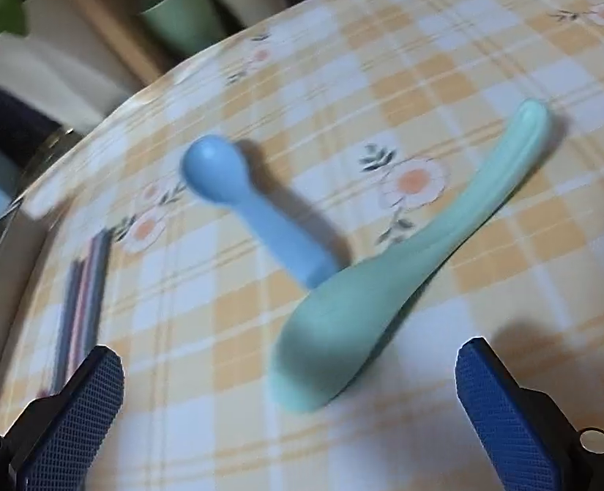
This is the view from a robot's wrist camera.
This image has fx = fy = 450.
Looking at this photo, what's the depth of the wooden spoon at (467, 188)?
I don't see any wooden spoon in this image.
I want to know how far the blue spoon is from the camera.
20.1 cm
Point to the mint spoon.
(380, 272)
